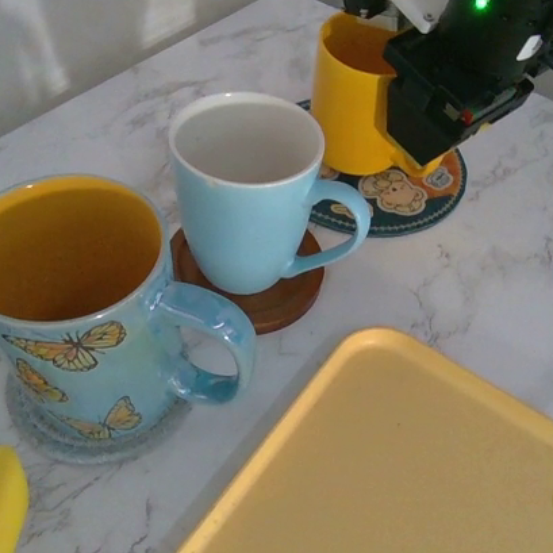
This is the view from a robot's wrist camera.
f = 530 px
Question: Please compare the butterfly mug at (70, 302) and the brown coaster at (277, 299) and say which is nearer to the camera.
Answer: The butterfly mug.

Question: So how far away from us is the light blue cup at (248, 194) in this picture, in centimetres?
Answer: Close to 26.0 cm.

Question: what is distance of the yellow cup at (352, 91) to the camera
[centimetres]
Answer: Somewhere near 35.9 cm.

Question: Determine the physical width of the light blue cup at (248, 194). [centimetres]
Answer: Best guess: 8.6 cm.

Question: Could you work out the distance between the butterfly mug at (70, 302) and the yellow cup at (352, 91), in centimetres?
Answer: Around 22.9 cm.

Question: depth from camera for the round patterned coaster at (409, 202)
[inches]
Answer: Roughly 16.7 in from the viewpoint.

